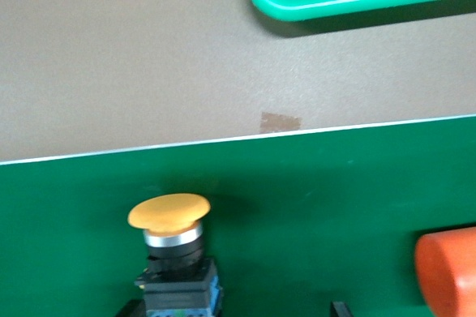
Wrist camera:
Q: Between the claim that the yellow-capped button @ [166, 215] is further left than the orange cylinder @ [467, 267] and the claim that the orange cylinder @ [467, 267] is further left than the yellow-capped button @ [166, 215], which is correct, the first claim or the second claim?
A: The first claim
Q: If the orange cylinder @ [467, 267] and the yellow-capped button @ [166, 215] swapped places, which one would move rightward in the picture, the yellow-capped button @ [166, 215] or the orange cylinder @ [467, 267]?
A: The yellow-capped button
